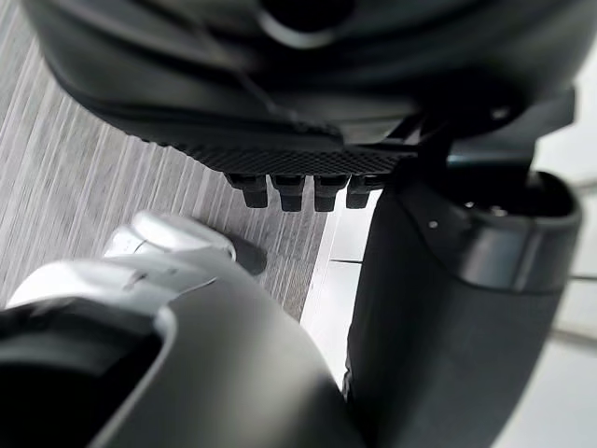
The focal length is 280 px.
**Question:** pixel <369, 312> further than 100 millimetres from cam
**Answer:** No

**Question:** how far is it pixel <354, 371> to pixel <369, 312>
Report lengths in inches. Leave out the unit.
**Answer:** 0.8

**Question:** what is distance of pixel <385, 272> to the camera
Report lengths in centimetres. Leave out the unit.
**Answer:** 6.3

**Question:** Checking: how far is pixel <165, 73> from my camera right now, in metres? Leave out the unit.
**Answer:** 0.045

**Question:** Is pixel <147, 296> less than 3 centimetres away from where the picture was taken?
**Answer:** No

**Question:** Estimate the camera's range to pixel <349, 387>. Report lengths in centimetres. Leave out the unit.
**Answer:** 8.1

